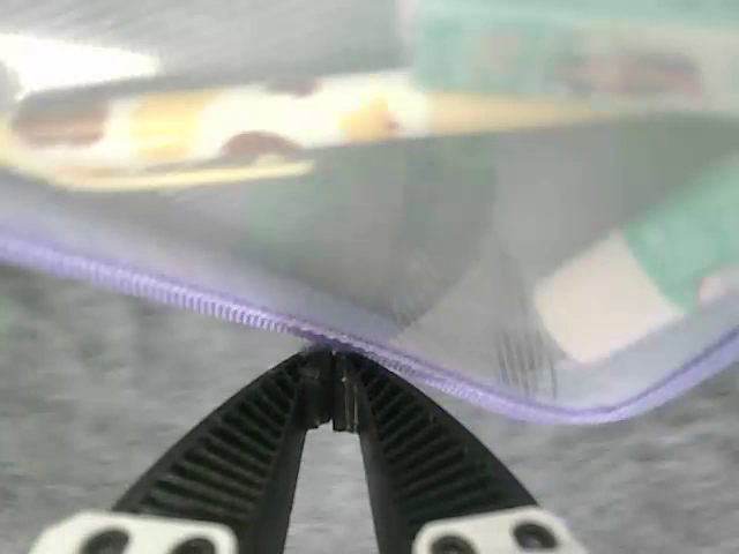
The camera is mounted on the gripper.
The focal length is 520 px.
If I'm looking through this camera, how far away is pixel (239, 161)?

10.0 cm.

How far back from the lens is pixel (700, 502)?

16.9 cm.

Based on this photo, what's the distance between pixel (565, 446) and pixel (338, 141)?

11.1 cm.

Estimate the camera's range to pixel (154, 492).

8.1 cm.

